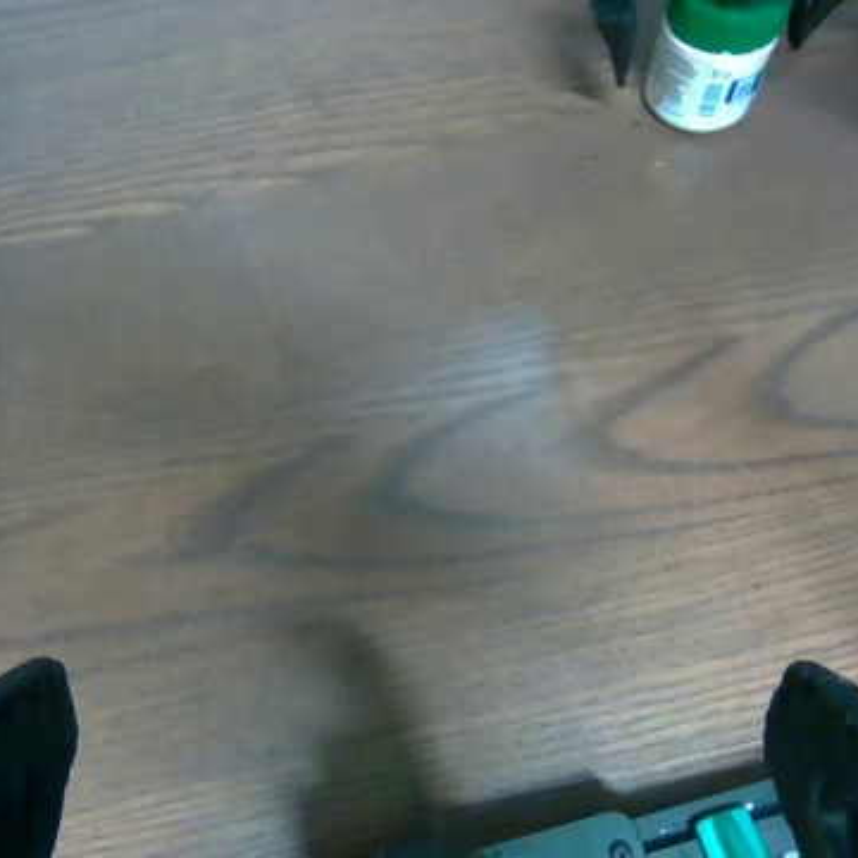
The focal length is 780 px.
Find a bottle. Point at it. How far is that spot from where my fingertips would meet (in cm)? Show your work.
Where the fingertips would meet: pixel (405, 703), depth ≈ 9.5 cm
Bottle: pixel (718, 39), depth ≈ 42.1 cm
Forward = object depth − fingertip depth = 42.1 − 9.5 = 32.6 cm
Right of the fingertips ≈ 16.8 cm
Down from the fingertips ≈ -24.7 cm
Straight-line distance = √(forward² + right² + down²) = √(32.6² + 16.8² + (-24.7)²) = 44.2 cm
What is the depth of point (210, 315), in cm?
44.7
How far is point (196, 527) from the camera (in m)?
0.40
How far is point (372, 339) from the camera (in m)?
0.44
